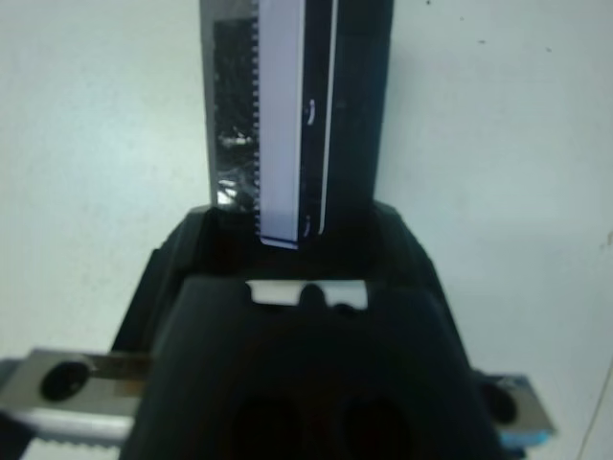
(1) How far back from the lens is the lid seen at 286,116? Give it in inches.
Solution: 3.3
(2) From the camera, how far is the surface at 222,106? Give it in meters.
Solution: 0.087
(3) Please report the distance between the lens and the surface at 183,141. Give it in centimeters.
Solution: 13.1
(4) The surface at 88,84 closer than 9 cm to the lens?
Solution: no
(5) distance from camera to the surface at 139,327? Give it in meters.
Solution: 0.062
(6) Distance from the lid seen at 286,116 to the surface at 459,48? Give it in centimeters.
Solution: 11.1
